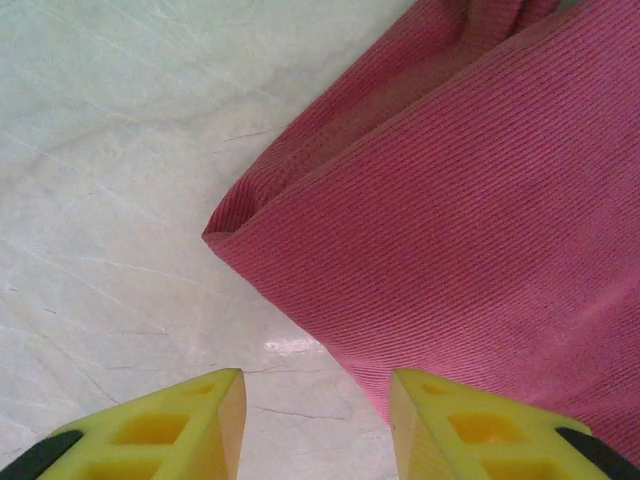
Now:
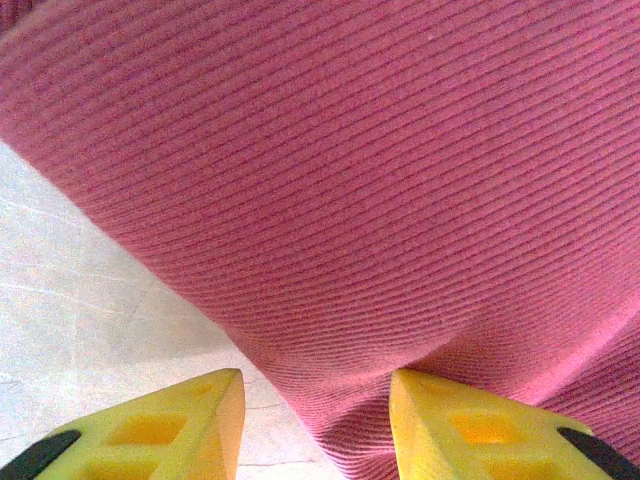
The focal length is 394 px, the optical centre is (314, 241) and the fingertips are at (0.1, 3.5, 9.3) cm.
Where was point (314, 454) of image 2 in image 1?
[351, 411]
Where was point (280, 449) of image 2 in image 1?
[320, 406]
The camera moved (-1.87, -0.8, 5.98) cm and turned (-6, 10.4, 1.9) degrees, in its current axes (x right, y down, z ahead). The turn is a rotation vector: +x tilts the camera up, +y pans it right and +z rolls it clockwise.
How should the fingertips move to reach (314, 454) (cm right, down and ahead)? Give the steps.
In image 1: (351, 411)
Lens distortion: small
Corrected for the turn = (351, 411) rotated by (6, -10.4, -1.9) degrees = (284, 364)
Disparity in y = 364 - 454 = -90 px
Pixels from centre = 364 - 241 = 123 px
Depth = (focal length * move down - pixels from centre * move ahead) / disparity = (394 * (-0.8) - 123 * 5.98) / (-90) = (-315.2 - 735.54) / (-90) = -1050.74 / (-90) = 11.7 cm
Right of the camera = (x - centre x) * depth / focal length = (314 - 314) * 11.7 / 394 = 0.0 cm
Down from the camera = (y - centre y) * depth / focal length = (454 - 241) * 11.7 / 394 = 6.3 cm
Offset = (right, down, depth) - fingertips = (0.0, 6.3, 11.7) - (0.1, 3.5, 9.3) = (-0.1, 2.8, 2.4) cm
Would the fingertips close on that exact spot? no
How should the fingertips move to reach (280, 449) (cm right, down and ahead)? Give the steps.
In image 1: (320, 406)
Lens distortion: small
Corrected for the turn = (320, 406) rotated by (6, -10.4, -1.9) degrees = (254, 362)
Disparity in y = 362 - 449 = -87 px
Pixels from centre = 362 - 241 = 121 px
Depth = (focal length * move down - pixels from centre * move ahead) / disparity = (394 * (-0.8) - 121 * 5.98) / (-87) = (-315.2 - 723.58) / (-87) = -1038.78 / (-87) = 11.9 cm
Right of the camera = (x - centre x) * depth / focal length = (280 - 314) * 11.9 / 394 = -1.0 cm
Down from the camera = (y - centre y) * depth / focal length = (449 - 241) * 11.9 / 394 = 6.3 cm
Offset = (right, down, depth) - fingertips = (-1.0, 6.3, 11.9) - (0.1, 3.5, 9.3) = (-1.1, 2.8, 2.6) cm
Would the fingertips close on that exact spot? no
